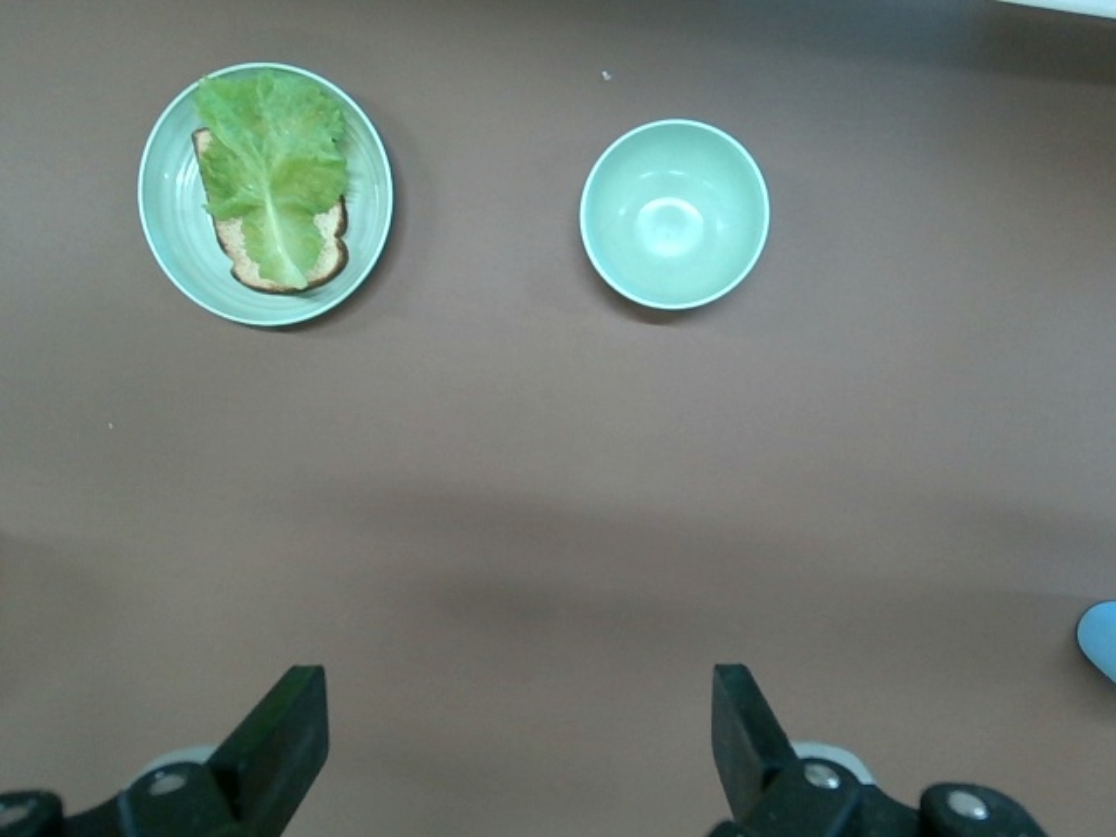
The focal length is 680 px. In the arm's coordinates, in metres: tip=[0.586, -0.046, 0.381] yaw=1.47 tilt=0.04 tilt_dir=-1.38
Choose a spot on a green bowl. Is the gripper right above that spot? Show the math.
Green bowl: at (675, 208)
Going straight down, the gripper lands at: (567, 455)
Error right in the picture ≈ 0.088 m
Error up in the picture ≈ 0.193 m
Picture right, in the arm's axes = (cos(yaw), sin(yaw)) = (cos(1.47), sin(1.47)) = (0.101, 0.995)
Picture up, in the arm's axes = (-sin(yaw), cos(yaw)) = (-0.995, 0.101)
Move = error right × picture right + error up × picture up = 0.088 × (0.101, 0.995) + 0.193 × (-0.995, 0.101) = (-0.183, 0.107) m
New position = tip + move = (0.586, -0.046) + (-0.183, 0.107) = (0.403, 0.061) m
Distance to move = √((-0.183)² + 0.107²) = 0.212 m
Lined up (within 0.02 m)? 0.212 ≥ 0.02, so no
